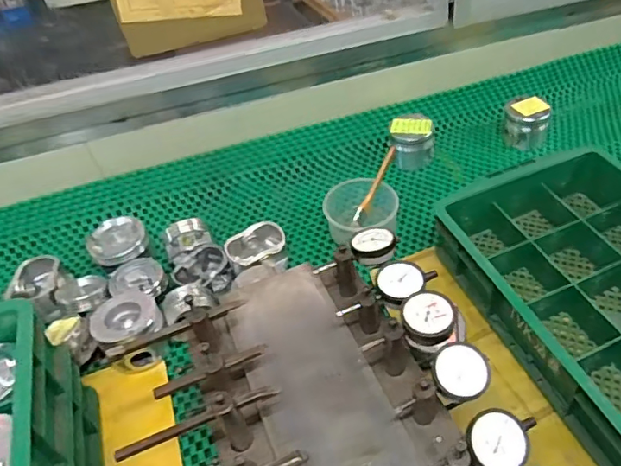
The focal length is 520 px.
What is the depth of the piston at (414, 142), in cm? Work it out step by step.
Edges: (412, 113), (412, 170)
Physical span across the view ≈ 11.3 cm
Apparent span = 170 - 113 = 57 px
Distance from the camera = focal length * physical span / apparent span = 520 * 11.3 / 57 = 103.1 cm
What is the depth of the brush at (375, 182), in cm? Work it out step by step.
Edges: (395, 146), (355, 222)
Physical span across the view ≈ 14.7 cm
Apparent span = sqrt((395 - 355)^2 + (222 - 146)^2) = 86 px
Distance from the camera = focal length * physical span / apparent span = 520 * 14.7 / 86 = 88.9 cm
